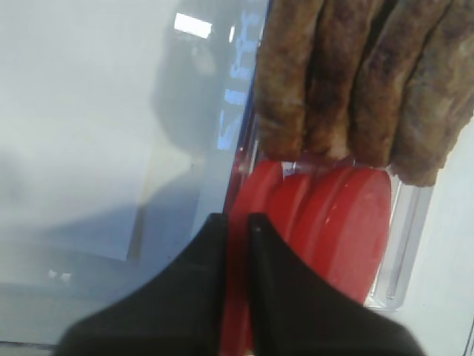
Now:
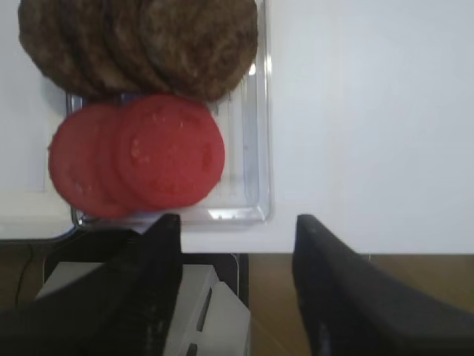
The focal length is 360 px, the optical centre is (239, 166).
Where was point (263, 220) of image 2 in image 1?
hidden
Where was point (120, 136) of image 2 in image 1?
[324, 234]
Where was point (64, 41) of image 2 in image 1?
[312, 75]
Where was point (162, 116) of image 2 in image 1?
[364, 201]
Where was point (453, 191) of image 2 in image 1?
out of view
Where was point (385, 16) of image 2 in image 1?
out of view
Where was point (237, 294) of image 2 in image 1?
hidden
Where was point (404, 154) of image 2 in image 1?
out of view
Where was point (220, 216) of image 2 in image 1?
hidden
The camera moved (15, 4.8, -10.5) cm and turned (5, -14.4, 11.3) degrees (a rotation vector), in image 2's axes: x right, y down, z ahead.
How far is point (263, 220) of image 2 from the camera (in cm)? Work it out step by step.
In image 1: hidden, so can't triangulate
Depth ≈ 28.8 cm
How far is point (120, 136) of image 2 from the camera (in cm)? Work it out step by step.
In image 1: (324, 234)
Lens distortion: small
Without the rotation = (324, 234) rotated by (-5, 14.4, -11.3) degrees = (447, 246)
Disparity in x = 447 − 120 = 327 px
Pixels from centre = 447 − 239 = 208 px
Depth = (focal length × move right − pixels from centre × move ahead) ÷ disparity = (360 × 15 − 208 × (-10.5)) ÷ 327 = (5400 − (-2184)) ÷ 327 = 7584 ÷ 327 = 23.2 cm
